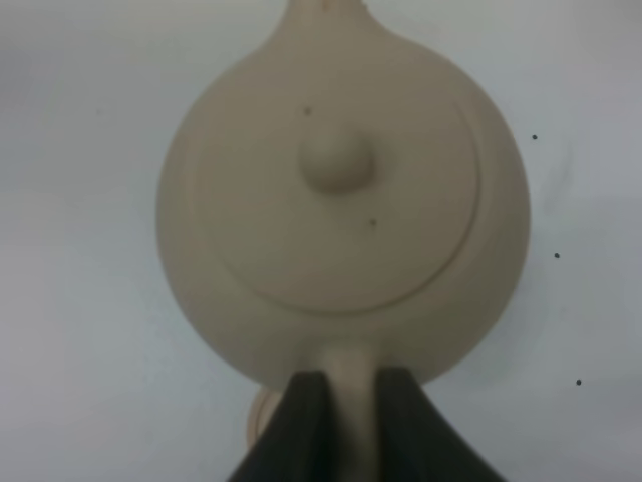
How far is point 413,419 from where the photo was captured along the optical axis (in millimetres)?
93

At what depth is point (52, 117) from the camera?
343 millimetres

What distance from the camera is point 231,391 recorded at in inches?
12.55

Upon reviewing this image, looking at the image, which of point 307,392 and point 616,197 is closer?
point 307,392

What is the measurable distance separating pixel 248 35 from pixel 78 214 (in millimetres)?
141

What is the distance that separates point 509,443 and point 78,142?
0.285m

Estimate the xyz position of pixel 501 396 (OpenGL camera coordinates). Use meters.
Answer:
(0.097, -0.080, -0.324)

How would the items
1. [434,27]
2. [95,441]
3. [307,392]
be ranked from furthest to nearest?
[434,27]
[95,441]
[307,392]

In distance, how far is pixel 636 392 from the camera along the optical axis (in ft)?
1.075

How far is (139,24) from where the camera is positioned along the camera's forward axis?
1.165 ft

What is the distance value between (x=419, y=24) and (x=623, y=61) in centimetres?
12.4

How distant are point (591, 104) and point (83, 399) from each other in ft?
1.076

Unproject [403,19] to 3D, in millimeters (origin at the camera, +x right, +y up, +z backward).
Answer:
(50, 134, -363)

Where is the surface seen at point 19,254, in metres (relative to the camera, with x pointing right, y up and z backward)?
(-0.161, -0.005, -0.328)

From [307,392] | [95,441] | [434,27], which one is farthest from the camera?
[434,27]

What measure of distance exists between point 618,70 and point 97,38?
1.008 ft

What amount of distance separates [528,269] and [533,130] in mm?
82

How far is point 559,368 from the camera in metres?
0.327

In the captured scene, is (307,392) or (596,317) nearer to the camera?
(307,392)

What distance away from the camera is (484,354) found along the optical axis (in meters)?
0.327

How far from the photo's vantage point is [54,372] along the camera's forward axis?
1.041 feet

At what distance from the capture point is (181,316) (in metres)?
0.326
